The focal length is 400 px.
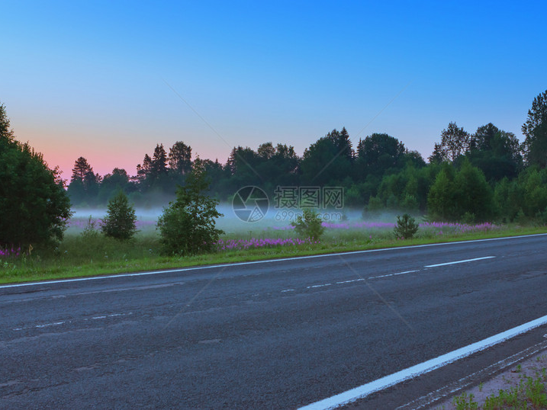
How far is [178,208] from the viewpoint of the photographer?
1555 cm

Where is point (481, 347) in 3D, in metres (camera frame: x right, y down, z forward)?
(2.56, 1.75, 4.84)

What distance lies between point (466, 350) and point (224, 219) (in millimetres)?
40349

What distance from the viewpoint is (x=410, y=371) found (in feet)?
13.7

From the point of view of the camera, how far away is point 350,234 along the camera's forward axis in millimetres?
25038

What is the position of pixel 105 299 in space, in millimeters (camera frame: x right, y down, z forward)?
(-2980, 1692, 7253)

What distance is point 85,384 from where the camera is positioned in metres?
3.91

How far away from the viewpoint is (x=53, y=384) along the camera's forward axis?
3.92 m

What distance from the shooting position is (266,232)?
82.2 ft

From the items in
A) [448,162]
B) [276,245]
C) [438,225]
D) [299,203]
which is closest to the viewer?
[276,245]

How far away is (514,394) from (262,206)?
43.4 m

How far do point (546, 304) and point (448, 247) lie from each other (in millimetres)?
9758

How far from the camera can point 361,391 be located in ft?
12.2

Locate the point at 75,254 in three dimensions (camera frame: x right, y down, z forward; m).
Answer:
(-8.20, 2.04, 16.93)

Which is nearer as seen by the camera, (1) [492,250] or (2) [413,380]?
(2) [413,380]

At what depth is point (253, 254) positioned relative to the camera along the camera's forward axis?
14.7m

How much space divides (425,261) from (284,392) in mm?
9565

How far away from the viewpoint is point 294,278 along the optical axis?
926 cm

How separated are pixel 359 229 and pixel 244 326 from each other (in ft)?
77.2

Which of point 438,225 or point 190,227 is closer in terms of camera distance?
point 190,227

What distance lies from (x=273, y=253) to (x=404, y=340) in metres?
9.72

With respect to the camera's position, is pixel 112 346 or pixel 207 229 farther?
pixel 207 229

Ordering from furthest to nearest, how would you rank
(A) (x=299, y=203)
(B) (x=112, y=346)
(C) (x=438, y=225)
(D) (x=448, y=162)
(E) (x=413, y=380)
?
1. (D) (x=448, y=162)
2. (A) (x=299, y=203)
3. (C) (x=438, y=225)
4. (B) (x=112, y=346)
5. (E) (x=413, y=380)
